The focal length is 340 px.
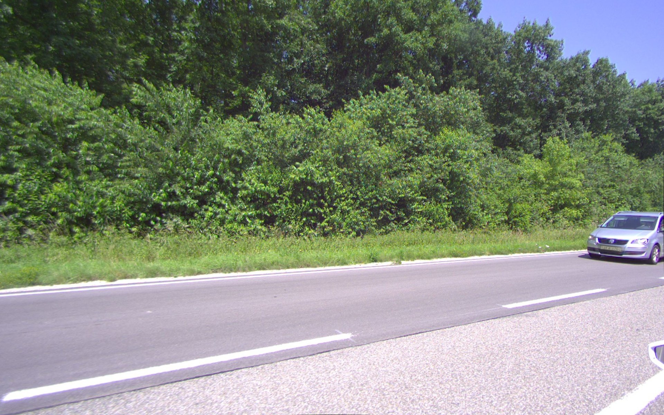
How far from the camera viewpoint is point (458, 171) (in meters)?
16.4

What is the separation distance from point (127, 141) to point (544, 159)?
77.2 feet

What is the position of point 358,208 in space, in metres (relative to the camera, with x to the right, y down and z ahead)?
(1.06, -0.09, 14.85)

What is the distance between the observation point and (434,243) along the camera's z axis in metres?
13.1

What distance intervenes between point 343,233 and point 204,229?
209 inches

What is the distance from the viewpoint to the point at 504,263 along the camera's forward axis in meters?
10.0

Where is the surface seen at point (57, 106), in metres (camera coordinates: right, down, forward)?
(-7.52, -2.70, 9.25)

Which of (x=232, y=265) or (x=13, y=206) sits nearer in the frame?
(x=232, y=265)

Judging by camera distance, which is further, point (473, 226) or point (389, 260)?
point (473, 226)

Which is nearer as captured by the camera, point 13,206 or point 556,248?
point 13,206

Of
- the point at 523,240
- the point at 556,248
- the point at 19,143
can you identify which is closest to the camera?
the point at 19,143

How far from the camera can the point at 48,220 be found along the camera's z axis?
378 inches

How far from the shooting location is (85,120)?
387 inches

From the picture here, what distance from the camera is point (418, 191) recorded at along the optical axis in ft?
56.0

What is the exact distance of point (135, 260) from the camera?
7833 mm

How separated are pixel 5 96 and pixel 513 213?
71.9 feet

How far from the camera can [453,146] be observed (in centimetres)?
1681

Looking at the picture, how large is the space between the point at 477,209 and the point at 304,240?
11.9 meters

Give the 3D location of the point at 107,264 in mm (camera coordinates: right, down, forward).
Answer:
(-4904, 1129, 7362)

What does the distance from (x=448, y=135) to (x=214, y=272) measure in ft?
44.4

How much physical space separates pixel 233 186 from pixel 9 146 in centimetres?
650

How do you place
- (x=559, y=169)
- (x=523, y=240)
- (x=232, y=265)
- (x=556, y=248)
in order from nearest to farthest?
1. (x=232, y=265)
2. (x=556, y=248)
3. (x=523, y=240)
4. (x=559, y=169)

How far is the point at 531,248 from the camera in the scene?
13.6m
